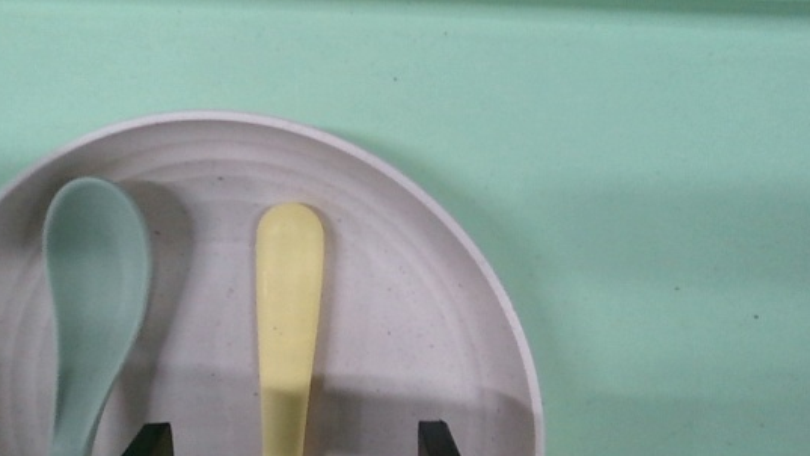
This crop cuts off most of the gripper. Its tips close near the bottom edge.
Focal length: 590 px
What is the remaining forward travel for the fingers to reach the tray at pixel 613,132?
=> 2.9cm
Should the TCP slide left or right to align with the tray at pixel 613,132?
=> right
